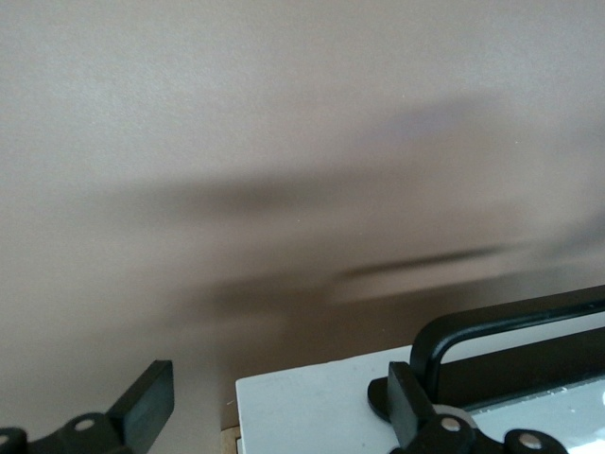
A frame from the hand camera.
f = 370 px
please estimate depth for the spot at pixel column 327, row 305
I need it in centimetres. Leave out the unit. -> 30.7
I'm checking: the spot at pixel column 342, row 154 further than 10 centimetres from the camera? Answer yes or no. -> yes
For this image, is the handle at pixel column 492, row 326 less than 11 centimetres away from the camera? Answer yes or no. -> no
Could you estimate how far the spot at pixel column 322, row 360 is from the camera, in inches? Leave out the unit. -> 12.6
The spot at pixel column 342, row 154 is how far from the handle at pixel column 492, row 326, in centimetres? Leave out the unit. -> 16.2
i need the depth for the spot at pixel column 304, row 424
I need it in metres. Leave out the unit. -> 0.170
